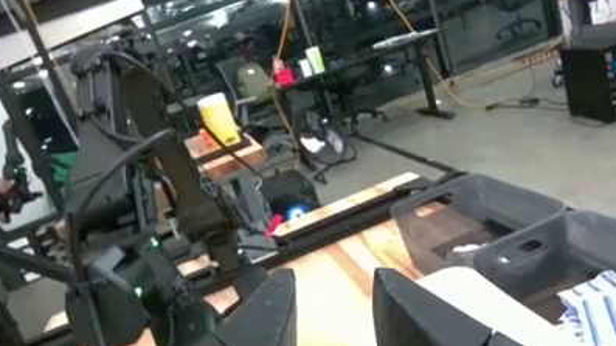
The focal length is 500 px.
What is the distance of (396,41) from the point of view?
15.042 feet

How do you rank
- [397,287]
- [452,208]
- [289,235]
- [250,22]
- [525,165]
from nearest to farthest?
1. [397,287]
2. [452,208]
3. [289,235]
4. [525,165]
5. [250,22]

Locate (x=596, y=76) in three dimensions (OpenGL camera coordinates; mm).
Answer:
(1814, 600, -3257)

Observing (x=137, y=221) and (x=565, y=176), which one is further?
(x=565, y=176)

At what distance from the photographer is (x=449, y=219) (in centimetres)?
73.1

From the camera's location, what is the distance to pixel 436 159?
11.830 ft

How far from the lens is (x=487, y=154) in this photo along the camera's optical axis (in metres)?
3.390

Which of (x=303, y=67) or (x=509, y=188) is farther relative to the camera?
(x=303, y=67)

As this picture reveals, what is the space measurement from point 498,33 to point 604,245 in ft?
16.128

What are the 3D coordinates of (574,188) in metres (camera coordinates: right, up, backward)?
(1.345, -0.081, -2.573)

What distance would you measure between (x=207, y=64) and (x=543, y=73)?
3.007 m

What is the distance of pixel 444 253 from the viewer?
667 mm

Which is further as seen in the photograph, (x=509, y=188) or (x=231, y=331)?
(x=509, y=188)

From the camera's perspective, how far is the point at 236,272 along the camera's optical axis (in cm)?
80.2

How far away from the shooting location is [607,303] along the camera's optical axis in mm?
437

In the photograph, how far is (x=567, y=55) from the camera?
3.441 meters

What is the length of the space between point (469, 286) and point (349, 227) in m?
0.395

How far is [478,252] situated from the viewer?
19.82 inches

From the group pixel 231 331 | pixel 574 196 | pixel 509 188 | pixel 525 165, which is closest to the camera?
pixel 231 331

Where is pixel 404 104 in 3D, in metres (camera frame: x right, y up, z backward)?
(0.916, 0.645, -4.930)

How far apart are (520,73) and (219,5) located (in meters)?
2.871

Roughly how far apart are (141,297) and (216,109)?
1667mm

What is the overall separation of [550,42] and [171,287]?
5421mm
